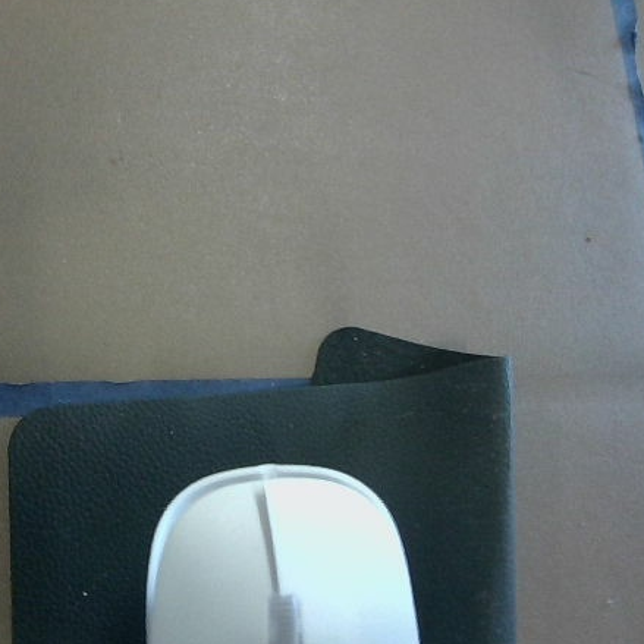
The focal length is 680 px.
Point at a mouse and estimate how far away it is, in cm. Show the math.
Pixel: (324, 566)
Opposite edges: (148, 575), (408, 575)
Apparent size = 408 - 148 = 260 px
Physical size: about 6.4 cm
Depth = focal length * physical size / apparent size = 680 * 6.4 / 260 = 16.7 cm
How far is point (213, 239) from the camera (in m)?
0.213
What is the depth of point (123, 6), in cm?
22.9
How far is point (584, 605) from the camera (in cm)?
20.2
